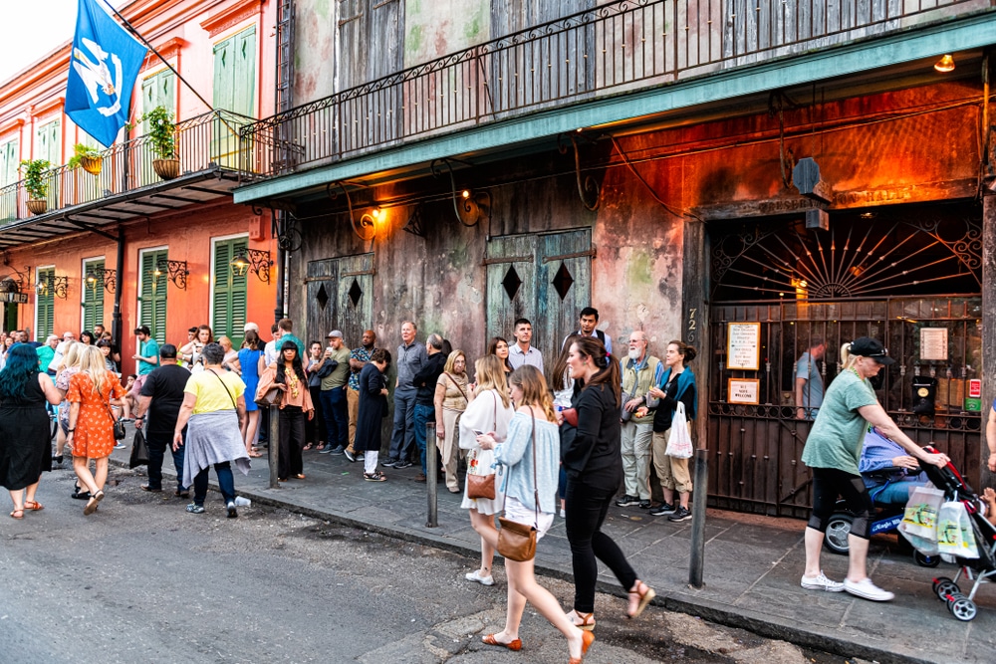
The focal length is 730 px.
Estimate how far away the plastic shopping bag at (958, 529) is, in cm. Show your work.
Edge pixels: (958, 501), (958, 556)
Physical size ~ 36.8 cm
Size in pixels = 556 - 501 = 55 px
Depth = focal length * physical size / size in pixels = 730 * 36.8 / 55 = 488.4 cm
